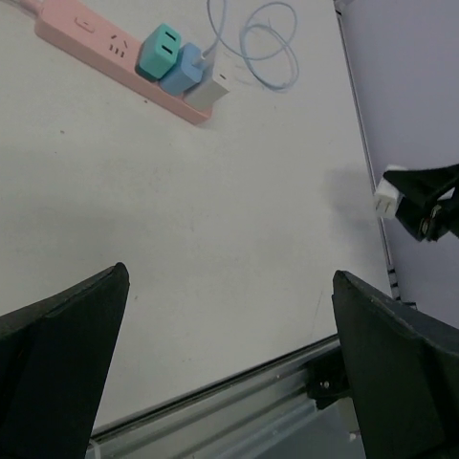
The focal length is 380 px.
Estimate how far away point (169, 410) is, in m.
0.387
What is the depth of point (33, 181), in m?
0.337
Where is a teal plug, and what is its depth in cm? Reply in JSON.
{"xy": [157, 57], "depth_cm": 37.5}
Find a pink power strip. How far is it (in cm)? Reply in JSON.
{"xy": [68, 24], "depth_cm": 35.8}
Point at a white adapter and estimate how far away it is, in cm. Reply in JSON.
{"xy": [214, 85], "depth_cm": 40.7}
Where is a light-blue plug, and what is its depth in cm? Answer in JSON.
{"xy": [185, 74], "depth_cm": 39.4}
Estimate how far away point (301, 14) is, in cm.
71.2
